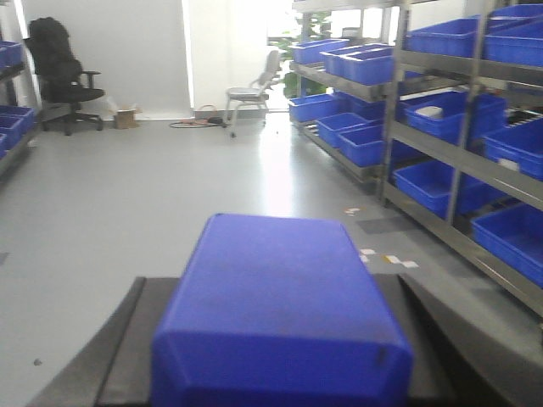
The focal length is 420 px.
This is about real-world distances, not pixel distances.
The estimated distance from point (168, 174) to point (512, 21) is 241 centimeters.
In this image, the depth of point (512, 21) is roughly 169 centimeters.
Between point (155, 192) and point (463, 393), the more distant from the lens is point (155, 192).
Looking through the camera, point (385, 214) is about 253 centimeters away.
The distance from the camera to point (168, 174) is 323 centimeters.
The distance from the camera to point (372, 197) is 279 centimeters.
